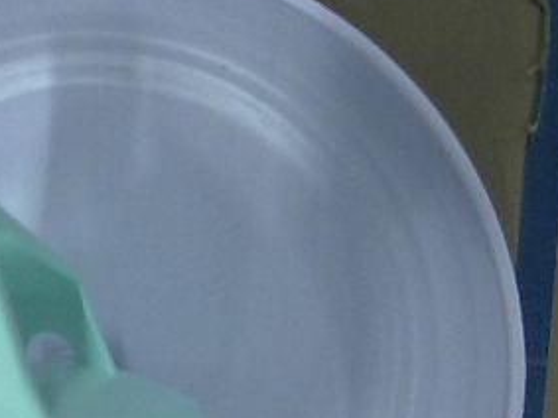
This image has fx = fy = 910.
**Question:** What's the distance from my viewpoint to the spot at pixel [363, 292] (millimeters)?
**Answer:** 228 millimeters.

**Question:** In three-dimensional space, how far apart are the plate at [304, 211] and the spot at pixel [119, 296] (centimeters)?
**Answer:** My estimate is 5.0 centimeters.

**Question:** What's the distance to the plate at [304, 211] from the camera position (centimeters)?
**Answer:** Roughly 22.5 centimeters.

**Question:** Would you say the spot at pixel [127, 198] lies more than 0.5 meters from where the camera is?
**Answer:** no

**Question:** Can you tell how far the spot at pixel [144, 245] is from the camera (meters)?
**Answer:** Estimated at 0.223 meters.

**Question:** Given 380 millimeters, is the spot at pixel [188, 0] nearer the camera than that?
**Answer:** yes

